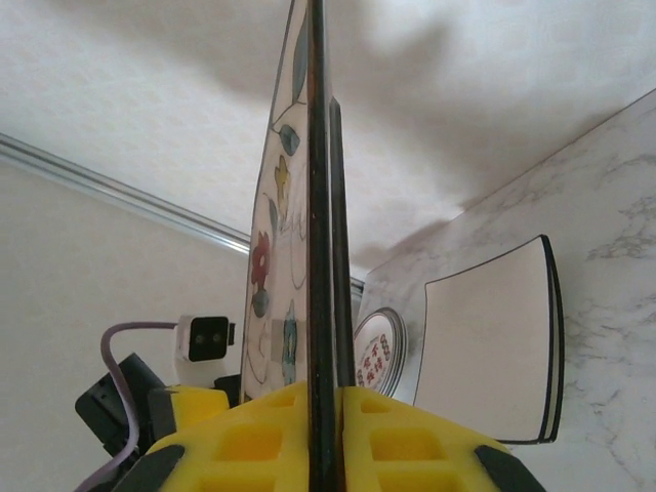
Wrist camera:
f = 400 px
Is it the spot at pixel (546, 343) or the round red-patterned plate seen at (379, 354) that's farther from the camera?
The round red-patterned plate seen at (379, 354)

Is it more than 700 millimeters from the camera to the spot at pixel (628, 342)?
Nope

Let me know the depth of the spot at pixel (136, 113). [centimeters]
62.3 centimeters

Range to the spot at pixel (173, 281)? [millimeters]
843 millimeters

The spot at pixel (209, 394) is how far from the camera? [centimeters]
28.0 centimeters

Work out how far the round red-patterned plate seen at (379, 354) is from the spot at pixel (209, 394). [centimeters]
44.5 centimeters

